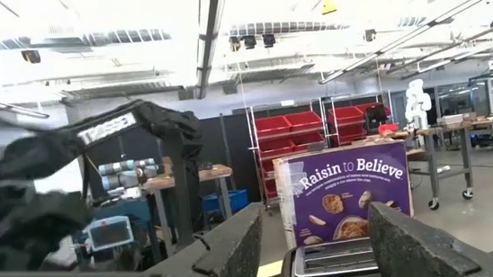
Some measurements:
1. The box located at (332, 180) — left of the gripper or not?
nope
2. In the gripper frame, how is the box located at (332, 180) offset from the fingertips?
right 2.3 inches, down 5.0 inches, forward 12.5 inches
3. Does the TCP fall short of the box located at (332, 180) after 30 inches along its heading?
nope
